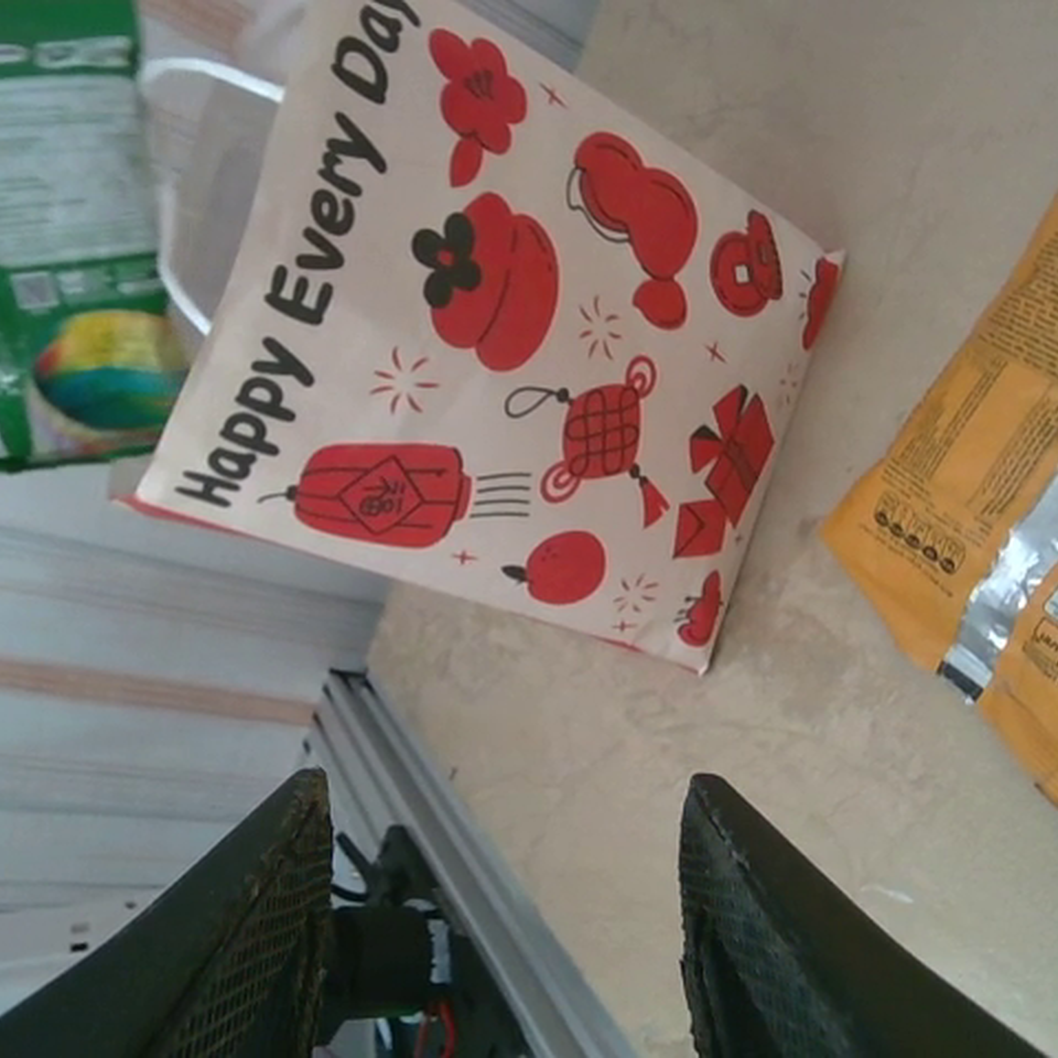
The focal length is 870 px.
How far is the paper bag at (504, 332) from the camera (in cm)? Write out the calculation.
True size ≈ 18.7 cm
Opposite edges: (419, 583), (588, 91)
Size in the image = √((588 − 419)² + (583 − 91)²) = 520 px
Depth = focal length × true size ÷ size in the image = 870 × 18.7 ÷ 520 = 31.3 cm
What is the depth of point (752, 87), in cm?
47.7
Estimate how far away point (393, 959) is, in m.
0.502
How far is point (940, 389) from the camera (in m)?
0.301
